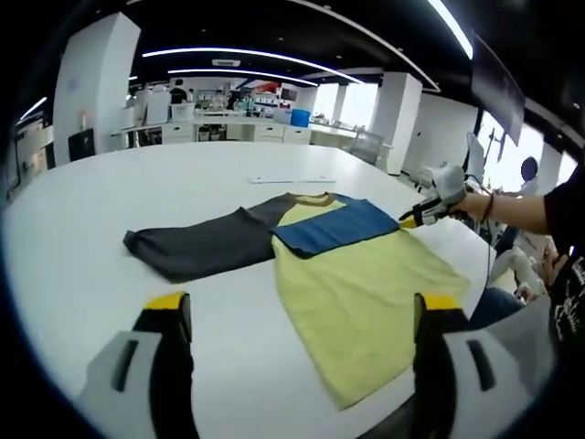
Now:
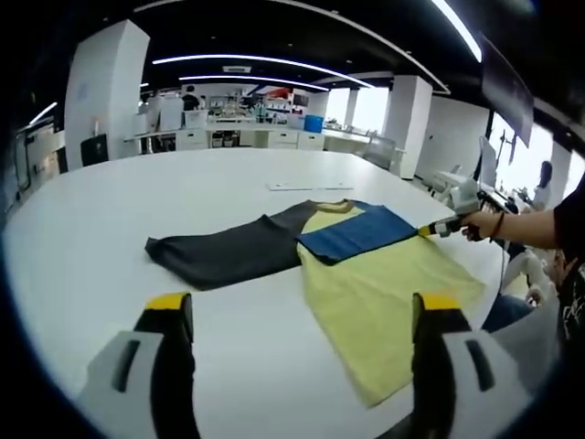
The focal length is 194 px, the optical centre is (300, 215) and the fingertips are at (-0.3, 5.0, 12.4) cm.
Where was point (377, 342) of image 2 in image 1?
[353, 340]
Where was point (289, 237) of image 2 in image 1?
[264, 229]
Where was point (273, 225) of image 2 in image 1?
[249, 217]
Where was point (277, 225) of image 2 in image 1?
[253, 217]
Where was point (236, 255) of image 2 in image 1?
[210, 248]
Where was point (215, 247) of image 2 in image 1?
[191, 240]
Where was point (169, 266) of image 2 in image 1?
[145, 259]
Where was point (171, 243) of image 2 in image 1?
[147, 236]
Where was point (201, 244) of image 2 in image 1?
[177, 237]
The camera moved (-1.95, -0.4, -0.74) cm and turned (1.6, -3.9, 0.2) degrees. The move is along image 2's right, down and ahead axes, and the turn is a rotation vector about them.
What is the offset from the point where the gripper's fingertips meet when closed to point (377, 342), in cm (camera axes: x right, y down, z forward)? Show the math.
Match in image 1: (353, 340)
Lens distortion: too large to triangulate
Estimated depth ≈ 18.9 cm
Right of the camera ≈ 9.7 cm
Down from the camera ≈ 15.9 cm
Offset = (right, down, depth) - fingertips = (9.7, 15.9, 18.9) - (-0.3, 5.0, 12.4) = (10.0, 10.9, 6.5) cm
Is that point where the fingertips would close? no
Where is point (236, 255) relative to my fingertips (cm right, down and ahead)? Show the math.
Match in image 1: (210, 248)
Lens distortion: too large to triangulate
Estimated depth ≈ 29.2 cm
Right of the camera ≈ -10.3 cm
Down from the camera ≈ 6.5 cm
Offset = (right, down, depth) - fingertips = (-10.3, 6.5, 29.2) - (-0.3, 5.0, 12.4) = (-10.0, 1.5, 16.8) cm
Is that point where the fingertips would close? no
